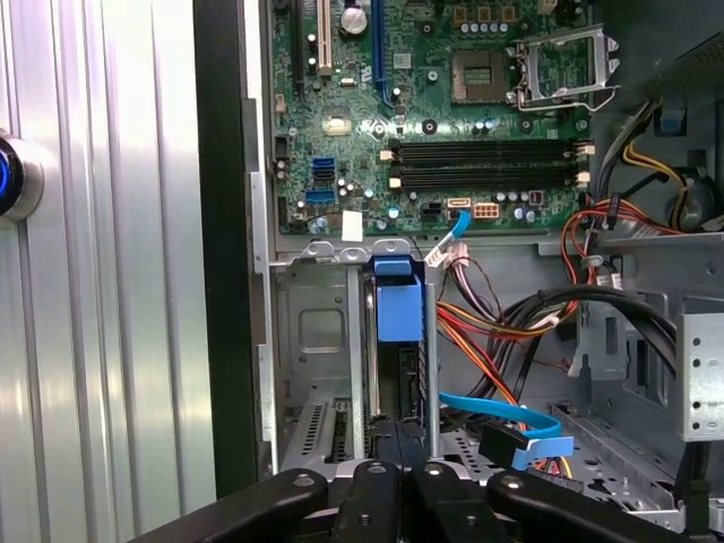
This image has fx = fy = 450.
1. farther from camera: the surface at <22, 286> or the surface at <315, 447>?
The surface at <22, 286>.
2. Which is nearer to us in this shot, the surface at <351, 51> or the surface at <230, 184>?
The surface at <230, 184>.
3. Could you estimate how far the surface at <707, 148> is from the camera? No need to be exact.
Around 36 cm.
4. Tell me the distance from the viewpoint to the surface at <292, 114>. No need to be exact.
Around 34 cm.
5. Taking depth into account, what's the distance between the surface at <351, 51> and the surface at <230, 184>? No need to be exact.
Around 21 cm.
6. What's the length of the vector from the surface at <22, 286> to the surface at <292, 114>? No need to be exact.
Around 26 cm.
